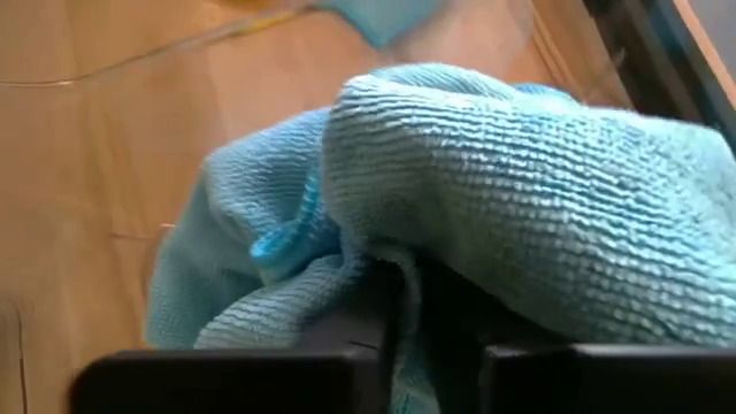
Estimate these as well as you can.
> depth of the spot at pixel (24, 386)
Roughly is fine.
About 16 centimetres.
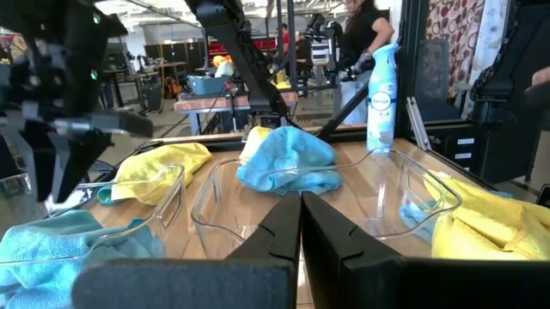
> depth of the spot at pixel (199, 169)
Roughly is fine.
About 65 centimetres.
